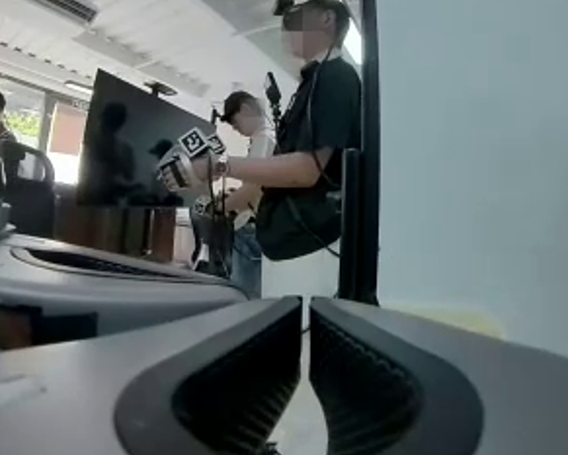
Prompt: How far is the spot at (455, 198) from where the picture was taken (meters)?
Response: 0.278 meters

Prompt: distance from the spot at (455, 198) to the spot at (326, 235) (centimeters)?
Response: 48.8 centimeters

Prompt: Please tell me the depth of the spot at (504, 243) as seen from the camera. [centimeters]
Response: 26.4 centimeters

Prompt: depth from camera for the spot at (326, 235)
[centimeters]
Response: 75.9 centimeters

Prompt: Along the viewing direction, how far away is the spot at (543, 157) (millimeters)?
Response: 241 millimeters

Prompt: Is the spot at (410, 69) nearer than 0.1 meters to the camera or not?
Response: no

